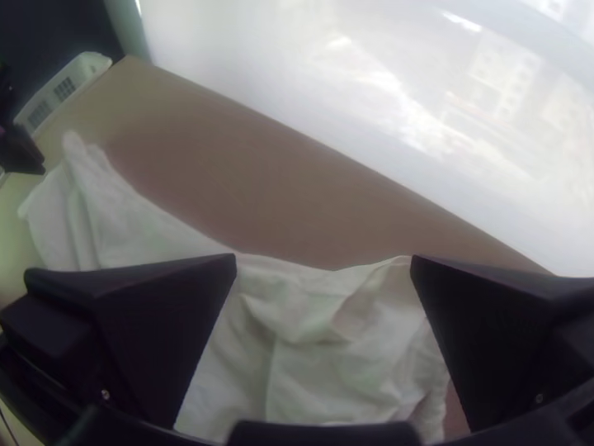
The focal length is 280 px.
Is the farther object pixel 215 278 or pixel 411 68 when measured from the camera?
pixel 411 68

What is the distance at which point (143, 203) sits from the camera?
31.5 cm

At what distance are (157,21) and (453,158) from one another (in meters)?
1.038

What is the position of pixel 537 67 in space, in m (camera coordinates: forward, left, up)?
(0.233, -0.322, 0.201)

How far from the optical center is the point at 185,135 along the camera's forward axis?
38.3cm

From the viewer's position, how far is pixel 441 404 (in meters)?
0.205

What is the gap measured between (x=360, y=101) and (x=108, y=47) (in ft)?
5.198

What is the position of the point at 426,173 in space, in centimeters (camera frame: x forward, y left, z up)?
(54.3, -26.9, 10.1)

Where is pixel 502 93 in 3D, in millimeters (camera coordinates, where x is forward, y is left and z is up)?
(306, -304, 185)

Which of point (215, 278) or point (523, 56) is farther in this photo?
point (523, 56)

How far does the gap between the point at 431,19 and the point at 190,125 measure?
39.6cm

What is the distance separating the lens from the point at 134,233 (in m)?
0.301

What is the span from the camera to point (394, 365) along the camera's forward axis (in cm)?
22.9

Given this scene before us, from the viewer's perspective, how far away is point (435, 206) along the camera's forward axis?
0.299 m

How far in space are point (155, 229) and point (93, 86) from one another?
53.1cm

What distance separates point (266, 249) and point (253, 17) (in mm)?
527

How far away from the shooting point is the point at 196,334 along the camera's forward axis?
8.1 cm

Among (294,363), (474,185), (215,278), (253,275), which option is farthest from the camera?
(474,185)

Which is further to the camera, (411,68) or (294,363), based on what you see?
(411,68)

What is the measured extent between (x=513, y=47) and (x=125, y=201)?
55.7cm

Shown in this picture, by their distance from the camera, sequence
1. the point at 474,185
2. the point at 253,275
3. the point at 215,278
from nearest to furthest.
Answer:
the point at 215,278, the point at 253,275, the point at 474,185

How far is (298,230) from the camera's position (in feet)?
0.991

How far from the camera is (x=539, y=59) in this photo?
0.731ft
